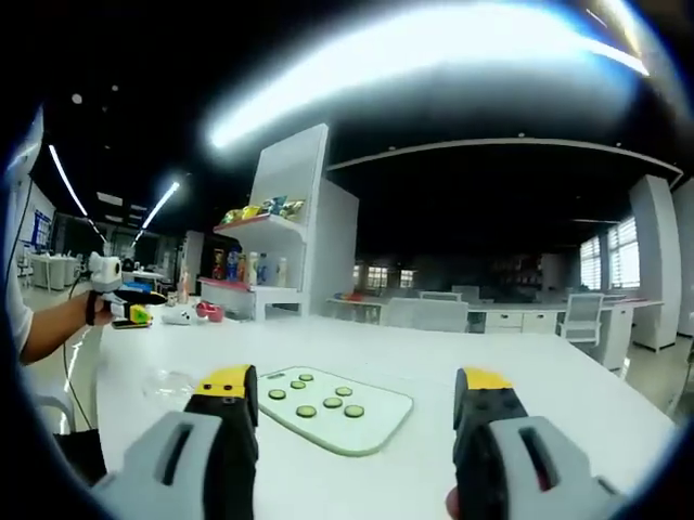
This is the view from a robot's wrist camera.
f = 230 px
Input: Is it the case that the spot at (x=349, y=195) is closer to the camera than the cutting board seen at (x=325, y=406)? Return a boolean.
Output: False
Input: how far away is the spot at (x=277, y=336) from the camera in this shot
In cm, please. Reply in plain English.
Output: The distance from the camera to the spot at (x=277, y=336) is 77.6 cm.
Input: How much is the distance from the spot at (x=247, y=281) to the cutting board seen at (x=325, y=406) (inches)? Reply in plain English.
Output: The actual distance between the spot at (x=247, y=281) and the cutting board seen at (x=325, y=406) is close to 37.4 in.
